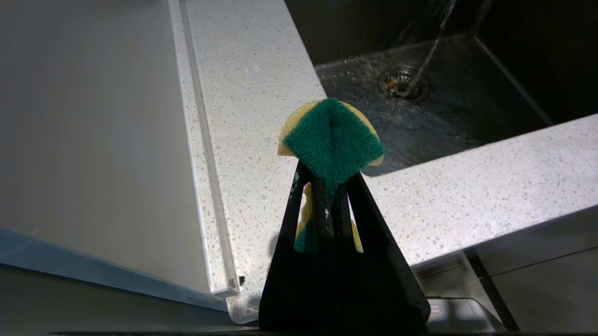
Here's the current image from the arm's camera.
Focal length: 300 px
the spot at (527,147) depth estimate: 35 centimetres.
farther from camera (the spot at (285,58) vs the spot at (549,191)): The spot at (285,58).
distance from camera to the speckled pale countertop at (243,93): 40 centimetres.
distance from camera to the spot at (215,62): 43 centimetres.
the speckled pale countertop at (243,93) / the spot at (285,58) distance: 9 centimetres.
viewer distance to the spot at (396,58): 73 centimetres.
distance camera to the spot at (376,120): 65 centimetres.
